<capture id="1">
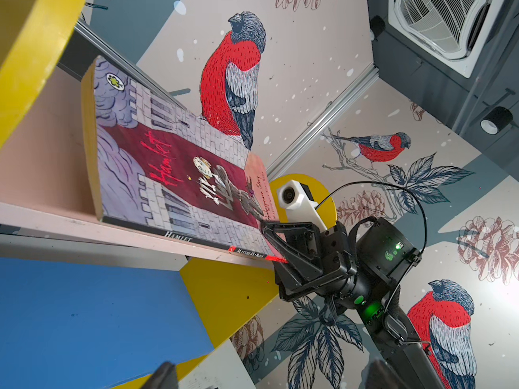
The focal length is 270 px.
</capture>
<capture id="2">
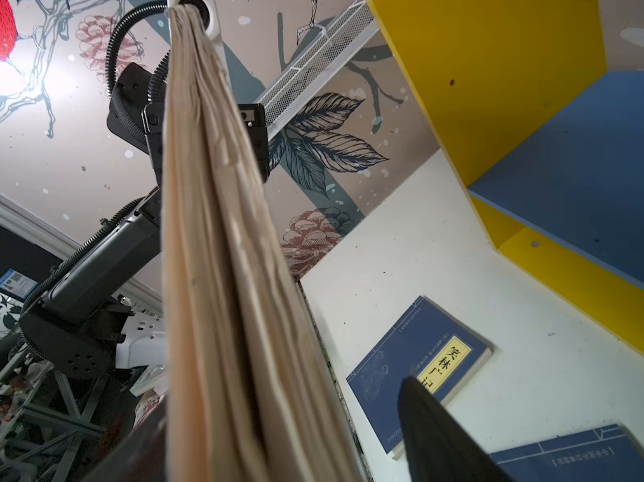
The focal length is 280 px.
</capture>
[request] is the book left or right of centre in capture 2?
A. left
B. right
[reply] B. right
